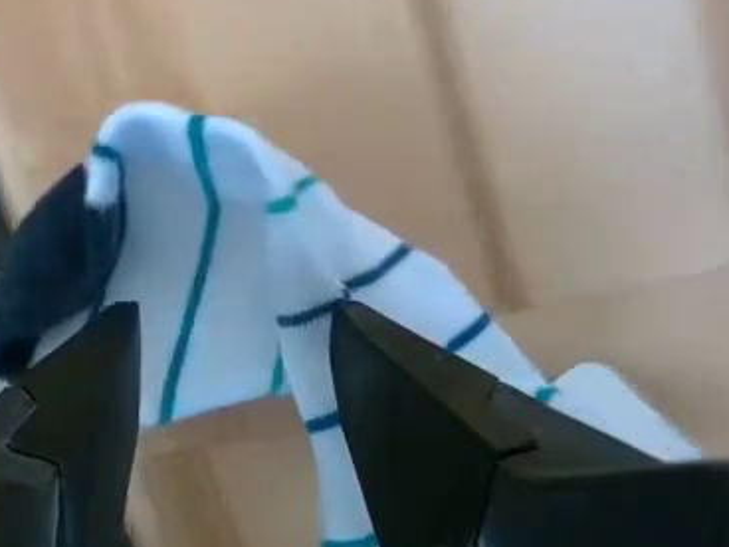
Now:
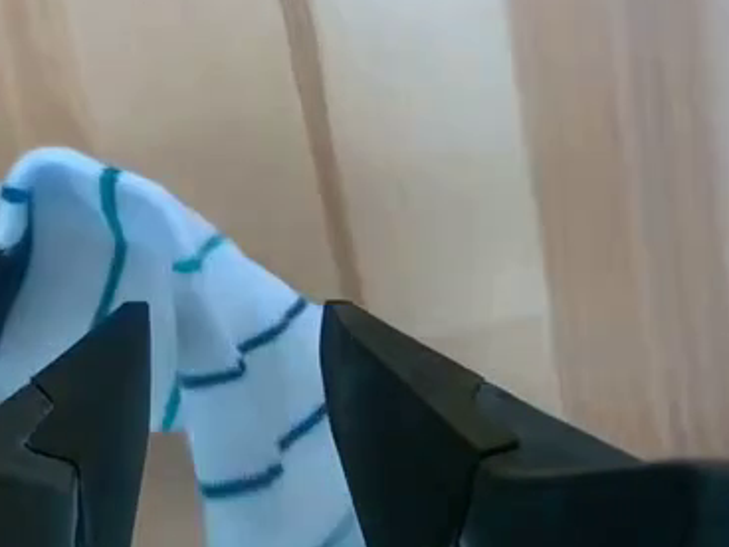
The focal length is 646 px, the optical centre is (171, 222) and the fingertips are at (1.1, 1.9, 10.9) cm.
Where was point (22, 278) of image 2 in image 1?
[123, 233]
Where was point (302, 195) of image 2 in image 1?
[432, 152]
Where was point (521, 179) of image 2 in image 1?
[711, 135]
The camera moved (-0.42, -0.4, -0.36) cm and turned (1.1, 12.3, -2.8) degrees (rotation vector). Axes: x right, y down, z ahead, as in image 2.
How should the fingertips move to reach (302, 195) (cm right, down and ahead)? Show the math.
In image 1: (432, 152)
Lens distortion: small
Without the rotation = (432, 152) rotated by (-1.1, -12.3, 2.8) degrees = (284, 177)
Parallax in x = 284 - 302 = -18 px
Pixels from centre = 284 - 171 = 113 px
Depth = (focal length * move right - pixels from centre * move ahead) / parallax = (646 * (-0.42) - 113 * (-0.36)) / (-18) = (-271.32 - (-40.68)) / (-18) = -230.64 / (-18) = 12.8 cm
Right of the camera = (x - centre x) * depth / focal length = (302 - 171) * 12.8 / 646 = 2.6 cm
Down from the camera = (y - centre y) * depth / focal length = (195 - 222) * 12.8 / 646 = -0.5 cm
From the fingertips = (right, down, depth) - fingertips = (2.6, -0.5, 12.8) - (1.1, 1.9, 10.9) = (1.5, -2.4, 1.9) cm
Would closing now pinch that exact spot? no
